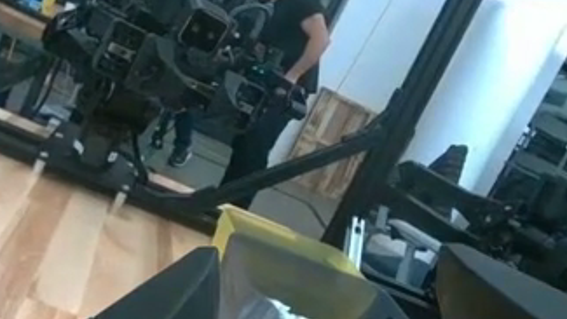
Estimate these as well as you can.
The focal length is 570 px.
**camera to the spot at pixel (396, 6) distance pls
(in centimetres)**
~443.9 cm

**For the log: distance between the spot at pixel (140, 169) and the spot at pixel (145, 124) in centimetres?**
~7.1 cm

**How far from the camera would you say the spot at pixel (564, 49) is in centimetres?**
~438.2 cm

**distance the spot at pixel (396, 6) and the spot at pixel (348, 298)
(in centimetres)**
~411.9 cm

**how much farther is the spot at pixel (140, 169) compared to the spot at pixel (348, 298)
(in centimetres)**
~13.3 cm

